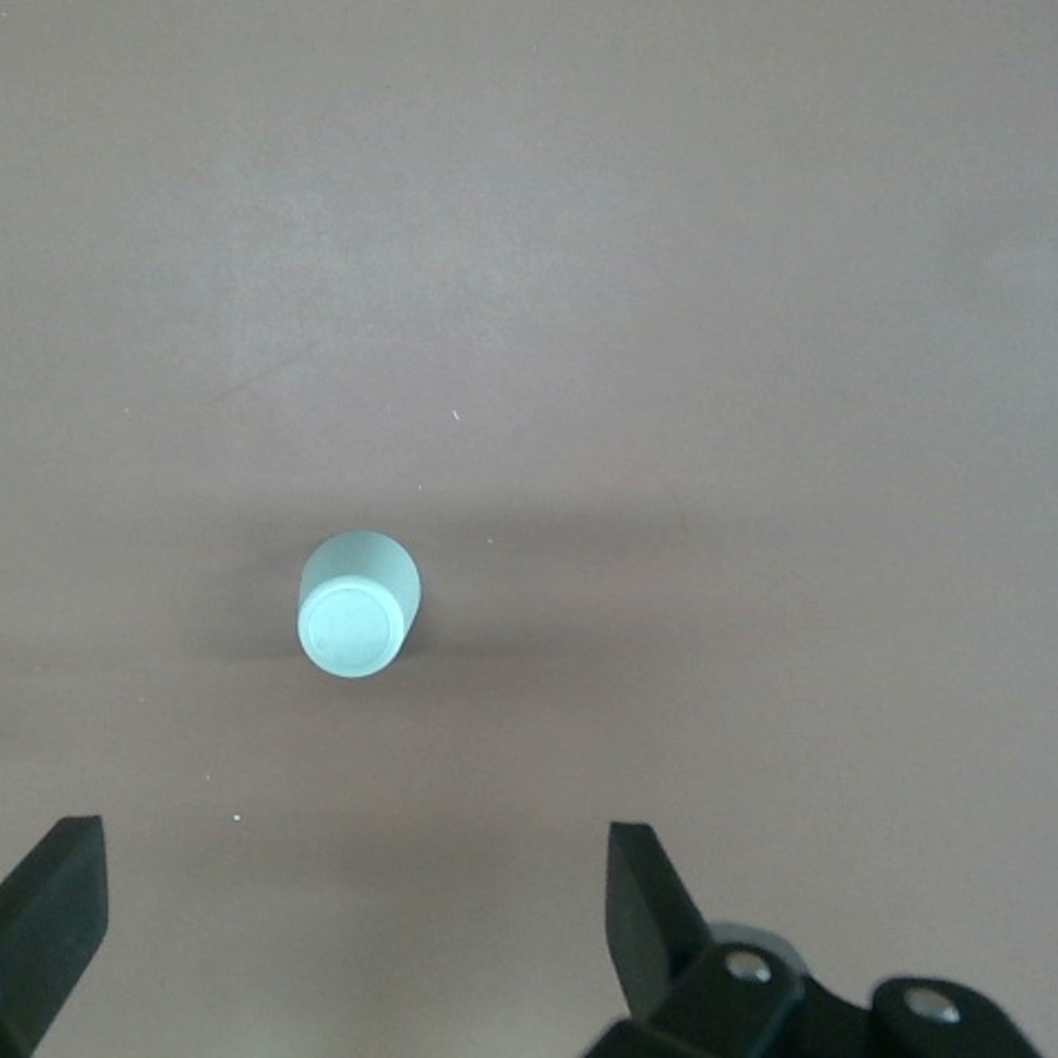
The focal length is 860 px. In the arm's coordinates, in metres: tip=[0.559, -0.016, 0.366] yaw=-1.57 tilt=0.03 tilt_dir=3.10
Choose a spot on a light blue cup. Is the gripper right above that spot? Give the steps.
Light blue cup: at (360, 585)
Spot straight below the gripper: (399, 543)
Error right in the image ≈ -0.019 m
Error up in the image ≈ -0.009 m
Image right, in the arm's axes = (cos(yaw), sin(yaw)) = (cos(-1.57), sin(-1.57)) = (0.001, -1.000)
Image up, in the arm's axes = (-sin(yaw), cos(yaw)) = (1.000, 0.001)
Move = error right * image right + error up * image up = -0.019 * (0.001, -1.000) + (-0.009) * (1.000, 0.001) = (-0.009, 0.019) m
Target = tip + move = (0.559, -0.016) + (-0.009, 0.019) = (0.550, 0.003) m
Distance to move = sqrt((-0.009)^2 + 0.019^2) = 0.021 m
Lined up (within 0.02 m)? 0.021 >= 0.02, so no
